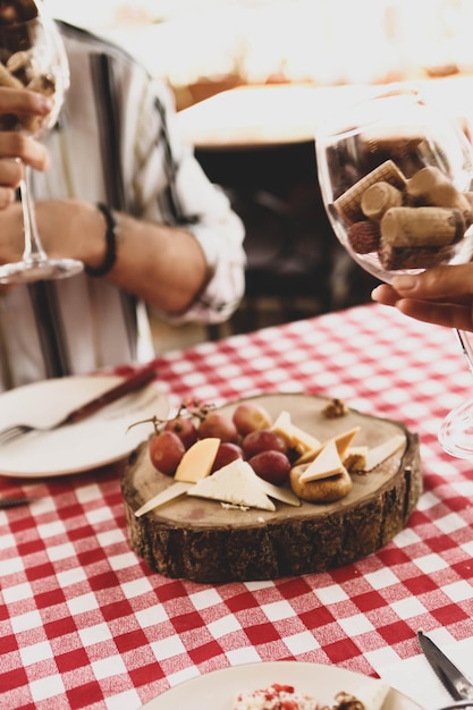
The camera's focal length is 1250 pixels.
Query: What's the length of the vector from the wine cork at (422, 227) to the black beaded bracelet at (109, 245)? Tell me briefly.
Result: Somewhere around 45.9 cm.
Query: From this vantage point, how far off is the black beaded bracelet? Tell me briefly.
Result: 112.4 cm.
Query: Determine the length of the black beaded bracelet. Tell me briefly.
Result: 6.2 cm end to end.
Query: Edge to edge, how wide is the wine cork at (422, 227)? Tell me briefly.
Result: It measures about 2.2 cm.
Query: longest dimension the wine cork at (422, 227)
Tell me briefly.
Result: It measures roughly 4.9 cm.
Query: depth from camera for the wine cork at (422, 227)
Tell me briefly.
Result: It's roughly 72.2 cm from the lens.
